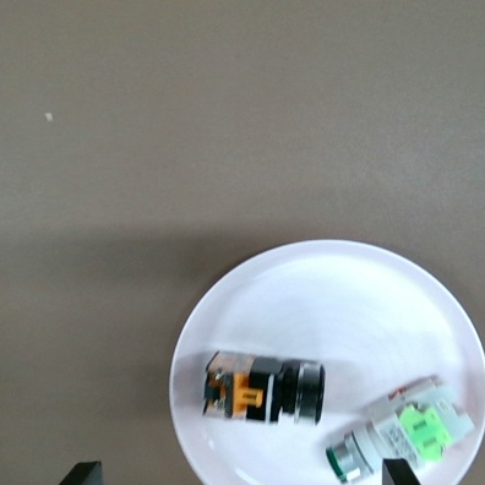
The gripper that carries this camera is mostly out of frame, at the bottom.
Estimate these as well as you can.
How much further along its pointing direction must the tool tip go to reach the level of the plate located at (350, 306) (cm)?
11.9 cm
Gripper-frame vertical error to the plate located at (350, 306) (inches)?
1.6 in up
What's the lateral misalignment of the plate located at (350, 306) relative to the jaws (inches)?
2.3 in right
